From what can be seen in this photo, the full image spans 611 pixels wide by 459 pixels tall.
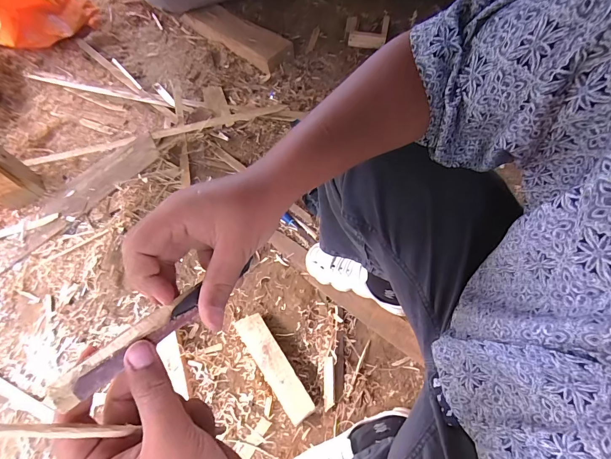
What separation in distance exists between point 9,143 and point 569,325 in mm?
1330

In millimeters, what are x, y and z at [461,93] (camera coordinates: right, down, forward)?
(139, -121, 294)

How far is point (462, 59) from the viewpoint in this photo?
285mm

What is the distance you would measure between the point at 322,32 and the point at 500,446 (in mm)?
1327

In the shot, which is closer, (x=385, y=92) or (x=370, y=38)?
(x=385, y=92)

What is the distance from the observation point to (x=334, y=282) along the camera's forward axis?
0.750m

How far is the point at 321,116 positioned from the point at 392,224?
0.581 feet

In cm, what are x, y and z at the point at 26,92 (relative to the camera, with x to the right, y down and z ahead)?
(-96.6, -47.5, 114.2)

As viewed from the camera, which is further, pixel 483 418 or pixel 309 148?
pixel 483 418

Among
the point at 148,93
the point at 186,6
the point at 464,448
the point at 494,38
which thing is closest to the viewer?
the point at 494,38

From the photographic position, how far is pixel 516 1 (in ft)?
0.878

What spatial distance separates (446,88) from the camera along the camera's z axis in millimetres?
296

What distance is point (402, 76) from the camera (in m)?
0.289

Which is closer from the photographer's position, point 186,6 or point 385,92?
point 385,92

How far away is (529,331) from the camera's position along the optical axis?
0.758 ft

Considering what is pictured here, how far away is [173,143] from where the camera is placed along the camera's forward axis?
972 millimetres

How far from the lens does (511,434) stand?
0.252m

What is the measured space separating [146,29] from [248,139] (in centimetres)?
75.2

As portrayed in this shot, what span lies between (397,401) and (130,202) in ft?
2.622

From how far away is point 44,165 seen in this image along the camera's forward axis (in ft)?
3.174

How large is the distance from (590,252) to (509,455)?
0.166 meters

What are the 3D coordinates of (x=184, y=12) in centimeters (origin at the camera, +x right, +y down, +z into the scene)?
(-45.8, -82.4, 125.3)

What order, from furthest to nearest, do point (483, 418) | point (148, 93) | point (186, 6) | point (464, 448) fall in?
point (186, 6), point (148, 93), point (464, 448), point (483, 418)
